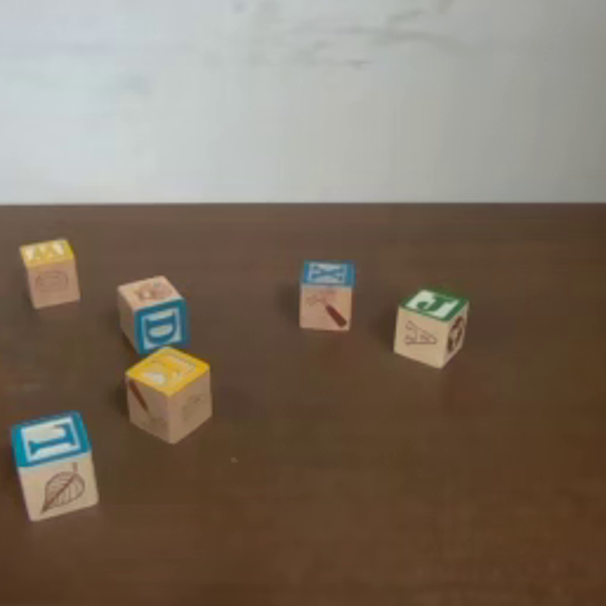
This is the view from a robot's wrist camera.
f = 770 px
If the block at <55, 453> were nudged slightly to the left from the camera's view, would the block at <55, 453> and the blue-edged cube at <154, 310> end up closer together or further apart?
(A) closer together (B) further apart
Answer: B
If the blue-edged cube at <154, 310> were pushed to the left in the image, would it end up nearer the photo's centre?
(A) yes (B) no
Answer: B
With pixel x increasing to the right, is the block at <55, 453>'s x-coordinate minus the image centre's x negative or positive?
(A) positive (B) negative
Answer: B
